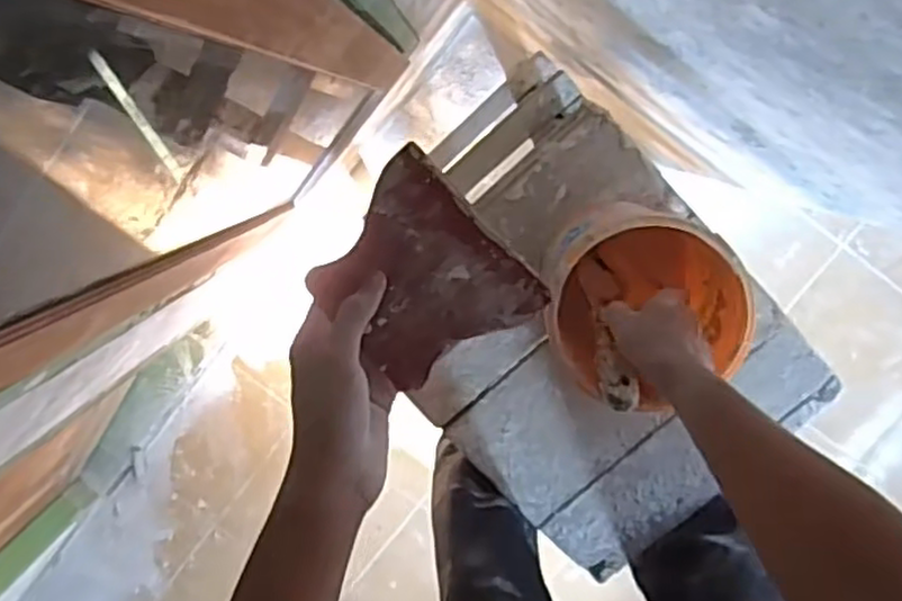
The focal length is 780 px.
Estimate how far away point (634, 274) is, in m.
0.65
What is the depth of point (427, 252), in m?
0.45
